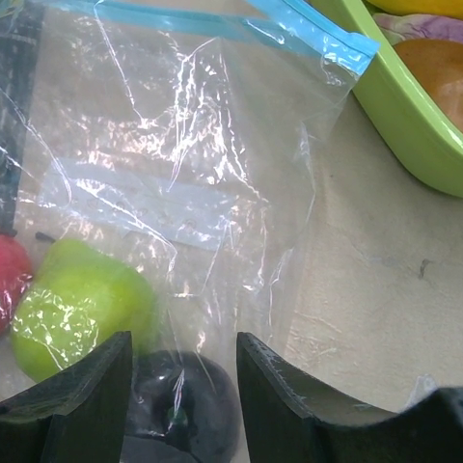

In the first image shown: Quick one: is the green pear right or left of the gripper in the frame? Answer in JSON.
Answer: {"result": "left"}
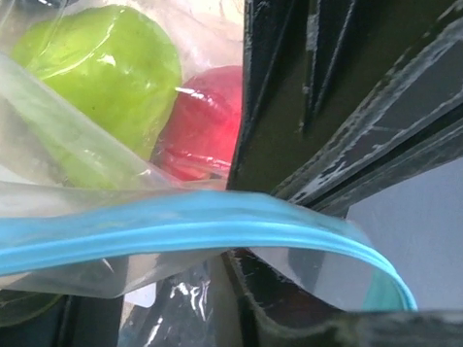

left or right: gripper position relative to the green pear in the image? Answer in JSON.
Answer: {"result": "right"}
